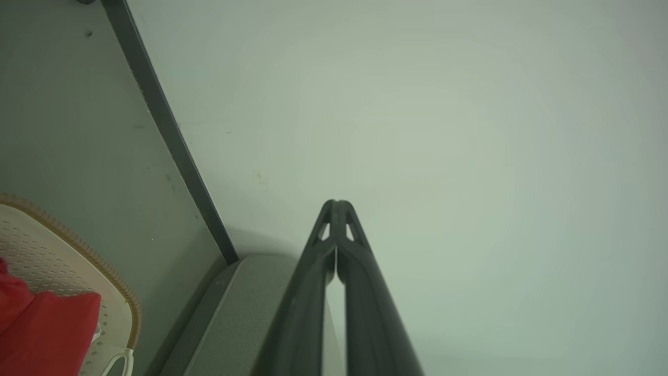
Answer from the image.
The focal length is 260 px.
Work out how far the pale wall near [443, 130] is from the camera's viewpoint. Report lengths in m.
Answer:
Somewhere near 0.535 metres.
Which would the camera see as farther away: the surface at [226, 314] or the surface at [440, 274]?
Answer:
The surface at [440, 274] is deeper.
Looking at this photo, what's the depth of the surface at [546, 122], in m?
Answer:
0.501 metres from the camera.
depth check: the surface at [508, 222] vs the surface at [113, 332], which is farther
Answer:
I'd go with the surface at [508, 222].
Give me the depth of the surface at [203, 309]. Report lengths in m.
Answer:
About 0.697 metres.
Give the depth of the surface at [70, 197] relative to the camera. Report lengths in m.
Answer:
0.415 metres.
